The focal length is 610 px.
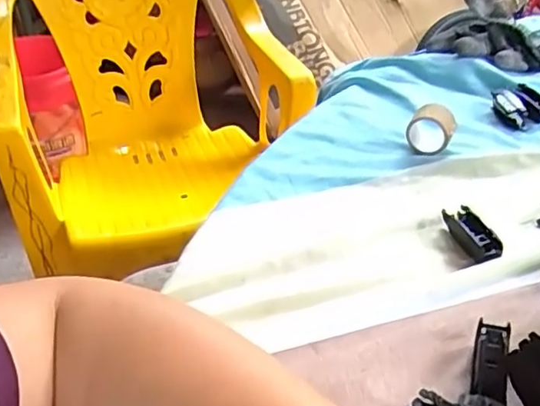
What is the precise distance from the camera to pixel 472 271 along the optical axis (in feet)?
1.166

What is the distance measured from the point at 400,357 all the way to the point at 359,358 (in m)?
0.021

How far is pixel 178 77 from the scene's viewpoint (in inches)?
55.09

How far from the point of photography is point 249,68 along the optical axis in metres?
2.162

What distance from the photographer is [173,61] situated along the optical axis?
1376 millimetres

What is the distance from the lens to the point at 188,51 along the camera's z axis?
1398mm

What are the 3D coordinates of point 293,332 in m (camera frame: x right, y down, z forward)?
(0.013, 0.072, 0.335)

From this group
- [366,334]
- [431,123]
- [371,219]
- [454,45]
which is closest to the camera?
[366,334]

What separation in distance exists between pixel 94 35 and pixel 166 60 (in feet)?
0.523

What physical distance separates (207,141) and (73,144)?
70.9 centimetres

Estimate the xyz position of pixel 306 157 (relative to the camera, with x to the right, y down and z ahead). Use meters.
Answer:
(0.029, -0.036, 0.479)

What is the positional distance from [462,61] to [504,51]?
4.3 centimetres

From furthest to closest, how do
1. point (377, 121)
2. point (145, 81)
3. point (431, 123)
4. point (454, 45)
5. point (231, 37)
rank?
point (231, 37) > point (145, 81) > point (454, 45) > point (377, 121) > point (431, 123)

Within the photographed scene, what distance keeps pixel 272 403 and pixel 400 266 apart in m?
0.173

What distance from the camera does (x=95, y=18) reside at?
53.58 inches

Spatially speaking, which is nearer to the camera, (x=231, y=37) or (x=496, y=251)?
(x=496, y=251)

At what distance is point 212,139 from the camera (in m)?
1.423

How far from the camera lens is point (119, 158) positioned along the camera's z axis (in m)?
1.309

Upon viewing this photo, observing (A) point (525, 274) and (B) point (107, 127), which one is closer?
(A) point (525, 274)

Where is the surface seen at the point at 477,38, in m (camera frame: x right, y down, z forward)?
(0.204, -0.161, 0.591)

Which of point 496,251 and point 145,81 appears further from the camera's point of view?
point 145,81

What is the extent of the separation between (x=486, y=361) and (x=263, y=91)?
41.40 inches

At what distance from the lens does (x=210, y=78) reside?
7.582ft
